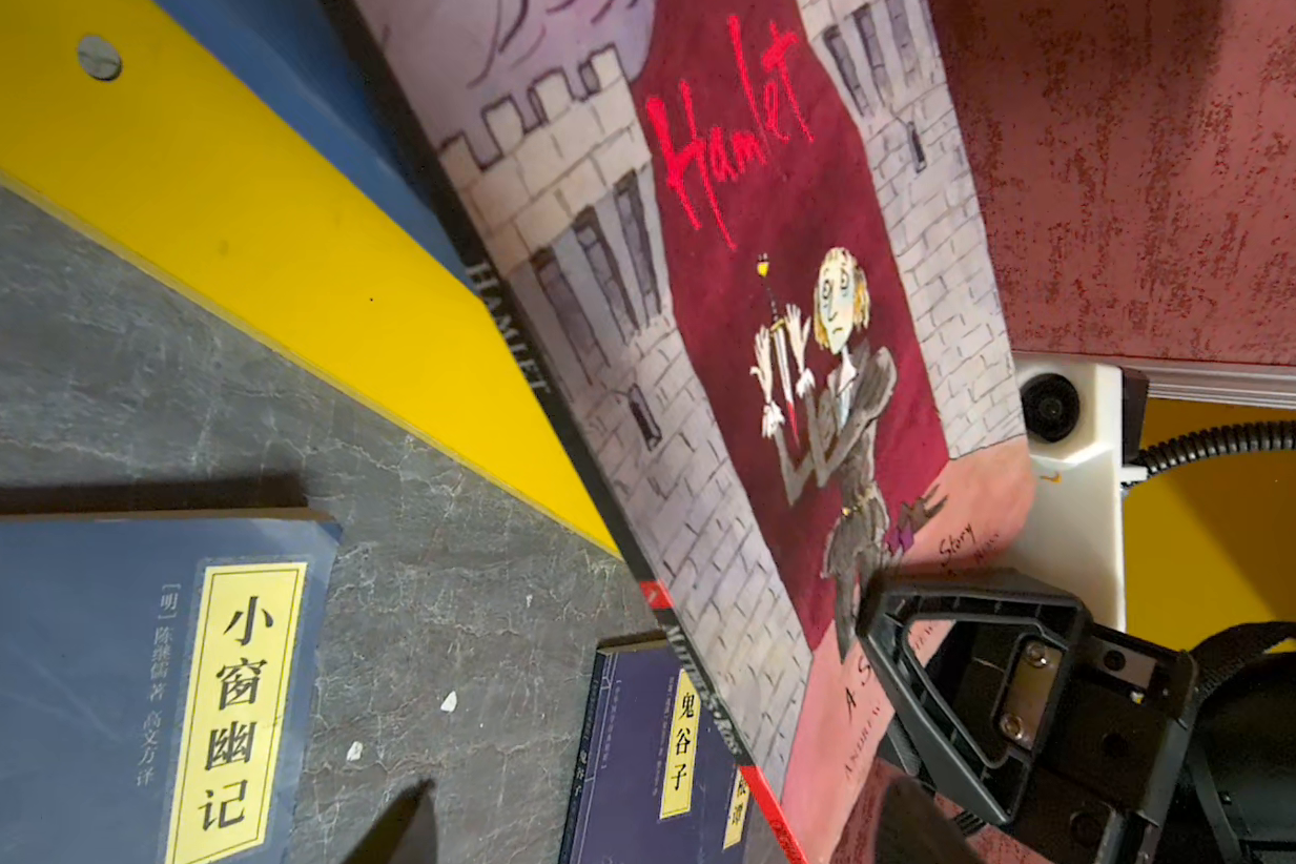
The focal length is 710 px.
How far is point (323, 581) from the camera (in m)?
0.247
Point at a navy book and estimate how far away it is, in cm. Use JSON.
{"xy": [18, 713], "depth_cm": 18.5}
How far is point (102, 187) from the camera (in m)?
0.189
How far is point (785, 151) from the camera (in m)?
0.141
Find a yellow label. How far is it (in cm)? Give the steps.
Position in the image: (249, 612)
Opposite edges: (210, 862), (256, 563)
Apparent size = sqrt((256 - 210)^2 + (862 - 563)^2) = 303 px
True size: about 9.3 cm
Depth = focal length * true size / apparent size = 710 * 9.3 / 303 = 21.8 cm
